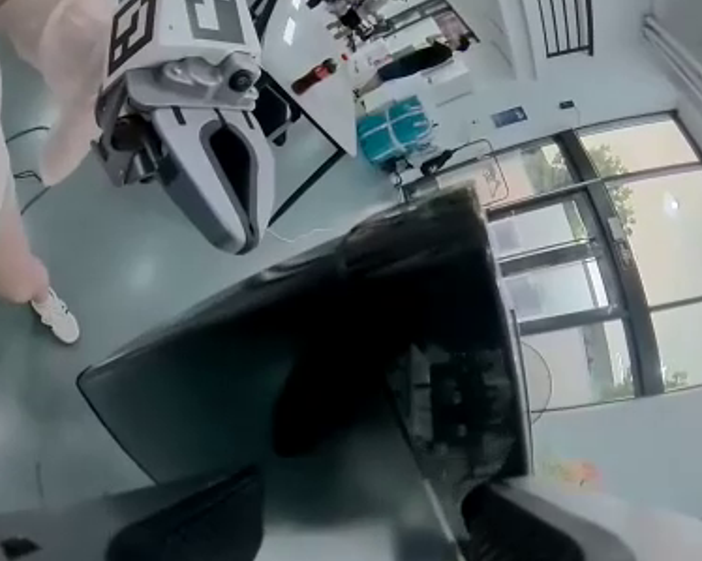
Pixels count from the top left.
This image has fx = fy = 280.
sensor-to-point (192,530) distance: 0.06 meters
point (518,248) range from camera: 3.18 meters
point (588,134) observed depth: 3.02 meters
camera-to-point (228,130) distance: 0.20 meters
nearer the camera, point (607,299) or point (365,90): point (607,299)
point (545,413) camera range: 2.32 meters
range point (228,130) to point (192,530): 0.24 meters
